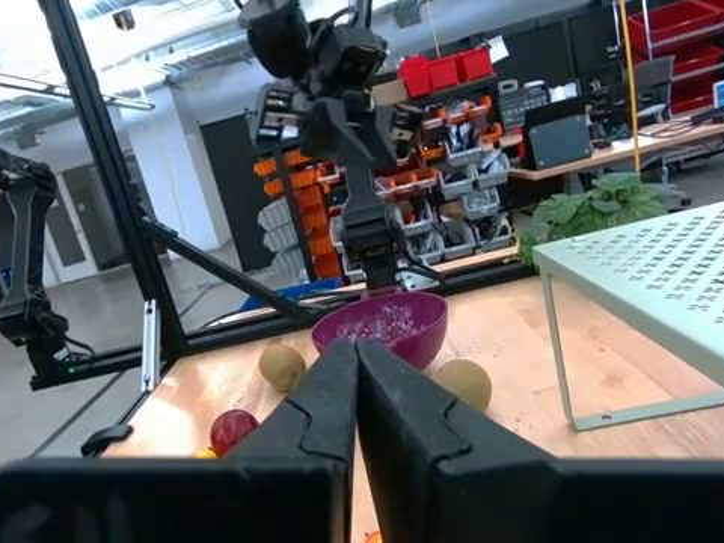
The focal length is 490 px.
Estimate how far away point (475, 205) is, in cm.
227.9
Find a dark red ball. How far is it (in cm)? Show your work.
Pixel: (234, 423)
Opposite edges: (212, 443), (248, 413)
Size in the image = √((248 − 212)² + (443 − 413)²) = 47 px
Real size ≈ 4.3 cm
Depth = focal length × real size ÷ size in the image = 490 × 4.3 ÷ 47 = 44.8 cm
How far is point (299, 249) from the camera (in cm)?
295.6
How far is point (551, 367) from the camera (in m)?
0.475
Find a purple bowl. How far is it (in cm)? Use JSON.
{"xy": [401, 317], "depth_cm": 58.6}
